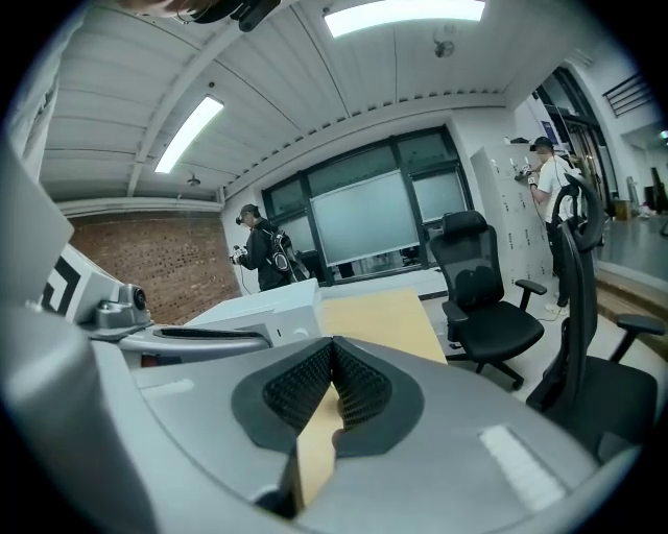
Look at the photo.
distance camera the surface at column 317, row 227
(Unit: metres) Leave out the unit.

2.80

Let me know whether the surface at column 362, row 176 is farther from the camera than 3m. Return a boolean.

False

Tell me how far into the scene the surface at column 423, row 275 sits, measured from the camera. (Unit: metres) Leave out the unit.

2.23

